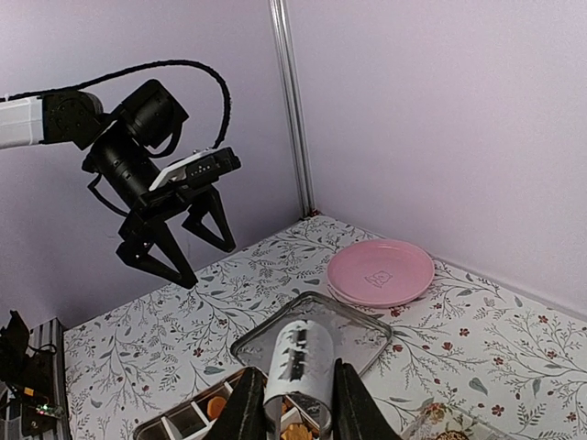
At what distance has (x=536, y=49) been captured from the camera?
30.8 cm

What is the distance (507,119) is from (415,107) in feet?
0.59

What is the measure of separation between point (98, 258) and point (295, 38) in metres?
0.70

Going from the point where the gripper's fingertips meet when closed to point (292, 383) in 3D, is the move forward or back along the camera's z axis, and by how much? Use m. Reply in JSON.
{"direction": "back", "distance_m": 0.021}

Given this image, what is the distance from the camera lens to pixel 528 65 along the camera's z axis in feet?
1.08

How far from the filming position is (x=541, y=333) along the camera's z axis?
13.82 inches

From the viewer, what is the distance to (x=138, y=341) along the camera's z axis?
0.48 metres

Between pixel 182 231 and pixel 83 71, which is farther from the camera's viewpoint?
pixel 182 231

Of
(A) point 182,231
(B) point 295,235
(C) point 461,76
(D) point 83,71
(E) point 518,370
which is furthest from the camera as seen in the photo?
(B) point 295,235

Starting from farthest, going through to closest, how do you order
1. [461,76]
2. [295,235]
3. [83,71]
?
[295,235] > [83,71] > [461,76]

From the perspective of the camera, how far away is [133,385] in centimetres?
39.0

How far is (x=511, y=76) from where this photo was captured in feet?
1.18

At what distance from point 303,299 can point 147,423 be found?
13.07 inches

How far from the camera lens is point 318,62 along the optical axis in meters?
0.67

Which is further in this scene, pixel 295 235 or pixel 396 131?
pixel 295 235

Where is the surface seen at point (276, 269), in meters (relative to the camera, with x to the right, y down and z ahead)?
(-0.037, 0.107, 0.637)

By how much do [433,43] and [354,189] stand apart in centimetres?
38.6

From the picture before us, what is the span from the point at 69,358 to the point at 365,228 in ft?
2.33

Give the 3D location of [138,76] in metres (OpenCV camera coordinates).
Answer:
(-0.321, -0.291, 0.542)

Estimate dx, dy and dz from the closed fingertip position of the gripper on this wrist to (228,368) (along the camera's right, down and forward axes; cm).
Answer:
(-9.8, 16.8, 32.4)

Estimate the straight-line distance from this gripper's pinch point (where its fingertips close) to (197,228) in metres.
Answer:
0.33

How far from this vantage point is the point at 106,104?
1.709 ft

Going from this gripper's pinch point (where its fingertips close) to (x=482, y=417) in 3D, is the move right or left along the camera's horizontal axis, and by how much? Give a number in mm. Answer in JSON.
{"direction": "right", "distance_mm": 223}

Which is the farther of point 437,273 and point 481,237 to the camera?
point 437,273

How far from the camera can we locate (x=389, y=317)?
466 millimetres

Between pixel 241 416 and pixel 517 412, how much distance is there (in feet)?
1.29

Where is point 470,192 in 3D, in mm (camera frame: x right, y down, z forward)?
(312, -45, 495)
